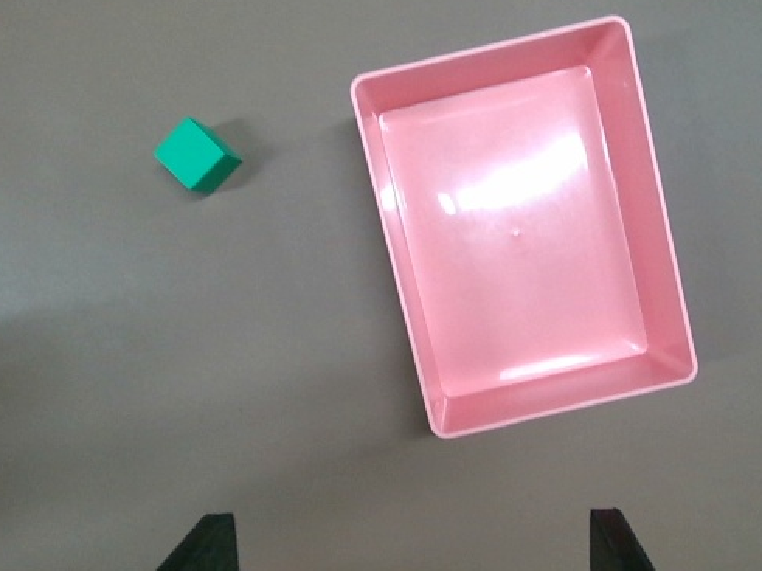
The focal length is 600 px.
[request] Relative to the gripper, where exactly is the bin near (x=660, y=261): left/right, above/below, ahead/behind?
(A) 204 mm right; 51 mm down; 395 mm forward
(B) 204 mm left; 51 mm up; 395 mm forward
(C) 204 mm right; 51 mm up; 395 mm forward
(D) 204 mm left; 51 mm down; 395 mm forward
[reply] C
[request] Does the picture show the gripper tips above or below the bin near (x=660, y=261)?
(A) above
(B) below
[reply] B
